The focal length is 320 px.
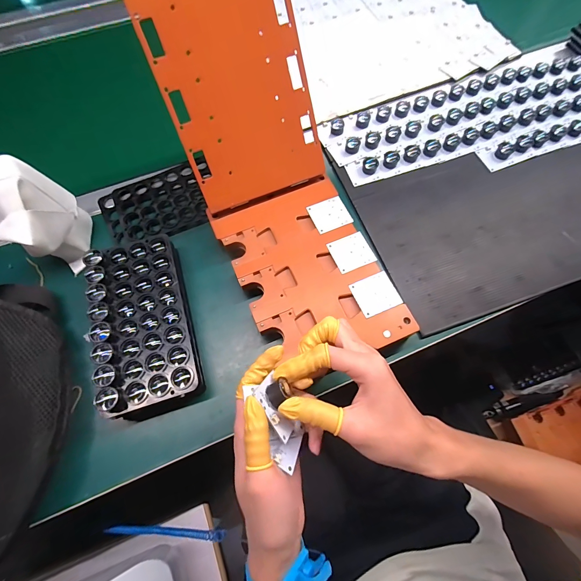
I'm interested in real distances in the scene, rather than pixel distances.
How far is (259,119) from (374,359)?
298mm

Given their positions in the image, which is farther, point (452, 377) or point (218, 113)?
point (452, 377)

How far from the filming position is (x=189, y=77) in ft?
1.077

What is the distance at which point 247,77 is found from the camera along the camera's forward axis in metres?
0.346

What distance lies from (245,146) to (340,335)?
0.822 ft

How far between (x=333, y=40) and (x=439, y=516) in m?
0.784

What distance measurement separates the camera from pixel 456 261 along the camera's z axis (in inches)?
16.17

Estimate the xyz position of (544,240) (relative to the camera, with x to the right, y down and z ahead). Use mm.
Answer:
(343, -68, 425)

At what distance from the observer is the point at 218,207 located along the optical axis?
39.1 centimetres

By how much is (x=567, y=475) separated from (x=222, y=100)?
20.25 inches

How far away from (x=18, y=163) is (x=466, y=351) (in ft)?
3.278

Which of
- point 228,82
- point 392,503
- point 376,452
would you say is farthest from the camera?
point 392,503

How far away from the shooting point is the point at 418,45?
572 mm

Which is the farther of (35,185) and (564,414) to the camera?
(564,414)

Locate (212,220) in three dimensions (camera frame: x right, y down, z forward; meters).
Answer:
(-0.100, -0.089, 0.405)

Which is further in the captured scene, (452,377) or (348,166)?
(452,377)

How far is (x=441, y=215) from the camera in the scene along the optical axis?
1.451 ft

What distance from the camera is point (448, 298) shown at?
39.6cm

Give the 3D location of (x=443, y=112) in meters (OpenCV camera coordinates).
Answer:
(0.241, -0.281, 0.498)

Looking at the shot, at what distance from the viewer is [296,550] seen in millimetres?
248

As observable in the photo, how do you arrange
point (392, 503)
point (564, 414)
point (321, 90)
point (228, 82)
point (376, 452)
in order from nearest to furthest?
1. point (376, 452)
2. point (228, 82)
3. point (392, 503)
4. point (321, 90)
5. point (564, 414)

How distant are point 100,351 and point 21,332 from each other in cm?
11.2

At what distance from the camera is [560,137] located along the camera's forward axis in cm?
47.6
